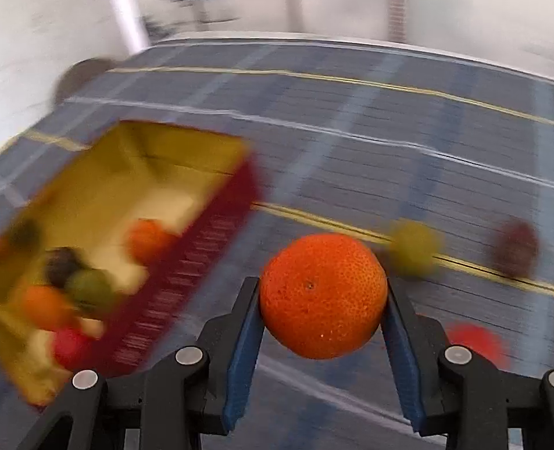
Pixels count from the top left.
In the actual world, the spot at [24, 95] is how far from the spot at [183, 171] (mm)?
1592
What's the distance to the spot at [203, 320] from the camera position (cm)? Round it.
22
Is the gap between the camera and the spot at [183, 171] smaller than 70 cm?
yes
